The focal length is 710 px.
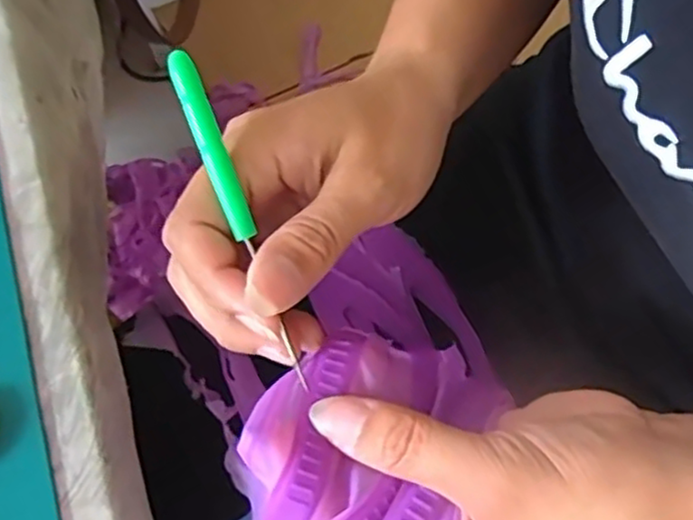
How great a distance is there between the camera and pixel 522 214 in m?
0.41

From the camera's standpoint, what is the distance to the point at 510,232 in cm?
41.5

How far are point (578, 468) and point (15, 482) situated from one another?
18.6cm

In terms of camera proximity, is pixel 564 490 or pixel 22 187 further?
pixel 22 187

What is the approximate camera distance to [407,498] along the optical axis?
226mm

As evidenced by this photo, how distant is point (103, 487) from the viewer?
24.7cm

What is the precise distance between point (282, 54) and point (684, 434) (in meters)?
0.82

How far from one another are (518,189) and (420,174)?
179mm

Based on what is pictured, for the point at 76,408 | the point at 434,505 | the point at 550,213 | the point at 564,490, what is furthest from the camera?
the point at 550,213

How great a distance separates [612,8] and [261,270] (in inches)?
6.09

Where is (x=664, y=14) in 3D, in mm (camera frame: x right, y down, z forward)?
(102, -79, 225)

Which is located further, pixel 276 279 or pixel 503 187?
pixel 503 187

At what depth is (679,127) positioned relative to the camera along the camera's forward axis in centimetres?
23.5

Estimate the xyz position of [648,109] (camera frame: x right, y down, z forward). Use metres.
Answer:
(0.105, -0.052, 0.243)

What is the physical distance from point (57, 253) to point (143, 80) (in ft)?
3.26

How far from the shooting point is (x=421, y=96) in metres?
0.27

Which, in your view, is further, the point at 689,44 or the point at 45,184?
the point at 45,184

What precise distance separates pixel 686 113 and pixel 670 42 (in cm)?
2.4

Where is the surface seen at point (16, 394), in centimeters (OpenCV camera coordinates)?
(-11.8, 4.8, 25.7)

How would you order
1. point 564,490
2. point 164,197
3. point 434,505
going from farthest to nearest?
point 164,197
point 434,505
point 564,490

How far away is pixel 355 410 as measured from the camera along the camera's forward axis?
0.23 meters

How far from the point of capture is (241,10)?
0.90 meters

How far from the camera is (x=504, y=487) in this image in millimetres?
206
